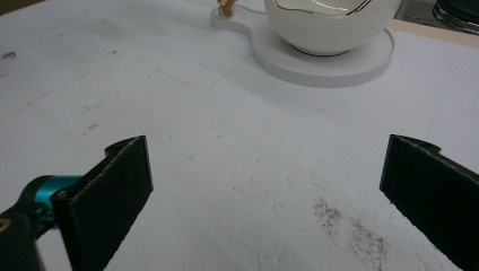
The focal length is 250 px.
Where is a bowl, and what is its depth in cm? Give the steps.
Pixel: (327, 26)
Endpoints: (272, 27), (384, 27)
Apparent size = 384 - 272 = 112 px
True size ~ 10.8 cm
Depth = focal length * true size / apparent size = 250 * 10.8 / 112 = 24.1 cm
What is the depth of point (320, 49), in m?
0.250
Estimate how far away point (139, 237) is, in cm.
16.4
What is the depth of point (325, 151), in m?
0.201
